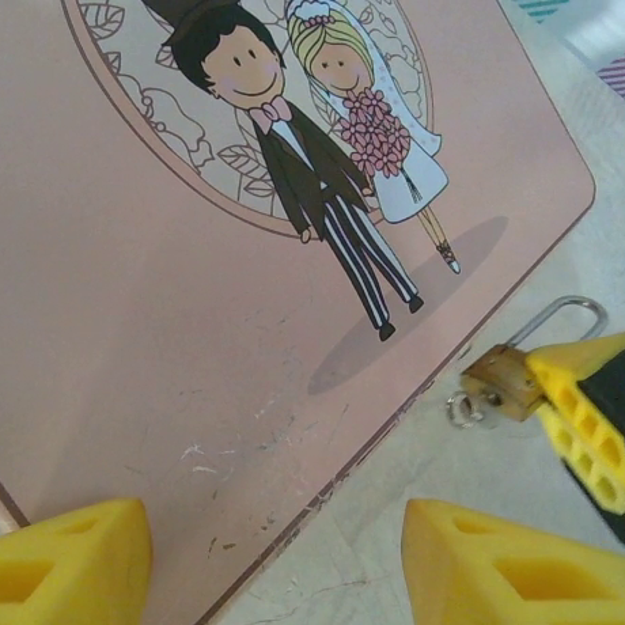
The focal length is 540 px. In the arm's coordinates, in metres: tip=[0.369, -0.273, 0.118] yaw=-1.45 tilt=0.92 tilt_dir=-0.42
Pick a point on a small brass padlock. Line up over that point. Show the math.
Small brass padlock: at (497, 381)
Going straight down, the gripper lands at: (231, 525)
Gap right in the image: about 0.138 m
Gap up in the image: about 0.048 m
Image right, in the arm's axes = (cos(yaw), sin(yaw)) = (cos(-1.45), sin(-1.45)) = (0.121, -0.993)
Image up, in the arm's axes = (-sin(yaw), cos(yaw)) = (0.993, 0.121)
Move = gap right * image right + gap up * image up = 0.138 * (0.121, -0.993) + 0.048 * (0.993, 0.121) = (0.064, -0.131) m
New position = tip + move = (0.369, -0.273) + (0.064, -0.131) = (0.433, -0.404) m
Length of the move = sqrt(0.064^2 + (-0.131)^2) = 0.146 m
Lined up before moving (within 0.02 m)? 0.146 >= 0.02, so no
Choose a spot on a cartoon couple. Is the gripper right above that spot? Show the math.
Cartoon couple: at (226, 53)
Going straight down, the gripper lands at: (231, 525)
Gap right in the image: about -0.008 m
Gap up in the image: about 0.104 m
Image right, in the arm's axes = (cos(yaw), sin(yaw)) = (cos(-1.45), sin(-1.45)) = (0.121, -0.993)
Image up, in the arm's axes = (-sin(yaw), cos(yaw)) = (0.993, 0.121)
Move = gap right * image right + gap up * image up = -0.008 * (0.121, -0.993) + 0.104 * (0.993, 0.121) = (0.102, 0.021) m
New position = tip + move = (0.369, -0.273) + (0.102, 0.021) = (0.471, -0.252) m
Length of the move = sqrt(0.102^2 + 0.021^2) = 0.104 m
Lined up (within 0.02 m)? 0.104 >= 0.02, so no
